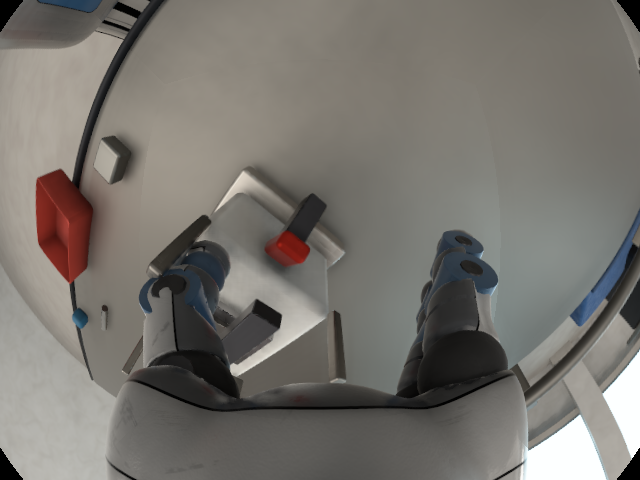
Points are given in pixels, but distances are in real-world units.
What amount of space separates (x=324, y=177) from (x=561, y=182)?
14.36 inches

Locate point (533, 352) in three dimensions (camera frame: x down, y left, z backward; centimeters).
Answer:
(167.5, -317.8, -206.2)

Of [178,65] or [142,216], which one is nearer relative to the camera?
[178,65]

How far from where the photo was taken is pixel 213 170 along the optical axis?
0.211m

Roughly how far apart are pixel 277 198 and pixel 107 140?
0.222m

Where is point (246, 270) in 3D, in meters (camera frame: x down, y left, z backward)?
(0.019, 0.046, -0.139)

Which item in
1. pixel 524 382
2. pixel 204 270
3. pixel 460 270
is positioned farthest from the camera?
pixel 524 382

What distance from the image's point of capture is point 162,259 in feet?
0.259

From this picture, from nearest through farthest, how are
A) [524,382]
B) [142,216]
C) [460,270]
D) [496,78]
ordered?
[460,270], [496,78], [142,216], [524,382]

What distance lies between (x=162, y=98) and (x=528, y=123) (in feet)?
1.390

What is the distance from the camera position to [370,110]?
0.186 metres

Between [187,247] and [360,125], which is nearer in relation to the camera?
[187,247]

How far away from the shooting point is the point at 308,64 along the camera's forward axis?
166 millimetres

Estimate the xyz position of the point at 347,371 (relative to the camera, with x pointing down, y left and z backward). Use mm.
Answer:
(239, -50, -370)

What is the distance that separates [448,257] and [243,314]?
0.093 metres

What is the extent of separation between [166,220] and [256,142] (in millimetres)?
147

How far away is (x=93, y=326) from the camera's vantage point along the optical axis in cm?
36.5

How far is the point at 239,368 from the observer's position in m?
0.195

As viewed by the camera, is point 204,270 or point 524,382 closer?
point 204,270

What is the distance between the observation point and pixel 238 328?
0.100 meters

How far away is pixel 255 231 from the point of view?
0.536ft

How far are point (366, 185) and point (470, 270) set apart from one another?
0.165 m

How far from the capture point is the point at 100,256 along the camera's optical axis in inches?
10.28
